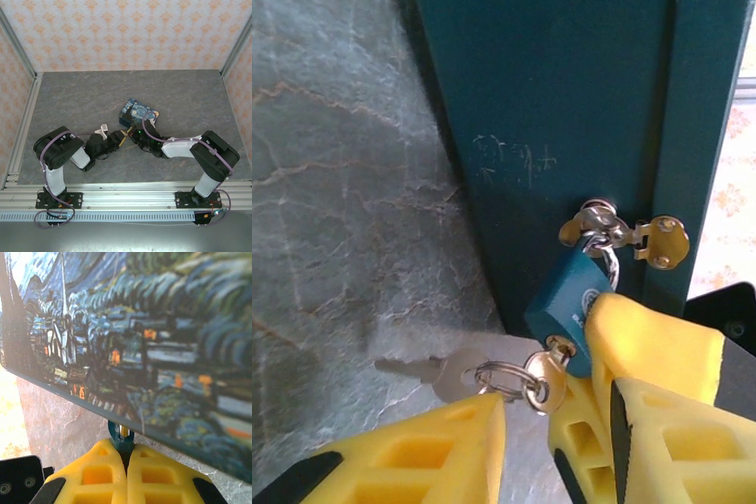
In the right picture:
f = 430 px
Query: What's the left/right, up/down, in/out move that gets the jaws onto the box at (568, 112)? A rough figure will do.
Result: To land the fingertips on the box at (568, 112), translate the gripper 0 centimetres to the right, 5 centimetres up and 4 centimetres forward.
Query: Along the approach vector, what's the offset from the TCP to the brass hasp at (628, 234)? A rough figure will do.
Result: In the gripper's forward direction, the gap from the tips to the brass hasp at (628, 234) measures 5 centimetres.
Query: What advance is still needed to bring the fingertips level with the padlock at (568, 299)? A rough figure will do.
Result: The forward offset of the padlock at (568, 299) from the gripper's fingertips along the gripper's axis is 2 centimetres.
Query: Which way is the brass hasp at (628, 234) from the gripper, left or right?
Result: The brass hasp at (628, 234) is positioned to the gripper's right.
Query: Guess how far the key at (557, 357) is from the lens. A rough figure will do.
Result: The key at (557, 357) sits 11 centimetres from the camera.
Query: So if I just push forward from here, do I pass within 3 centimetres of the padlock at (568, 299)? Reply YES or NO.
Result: YES
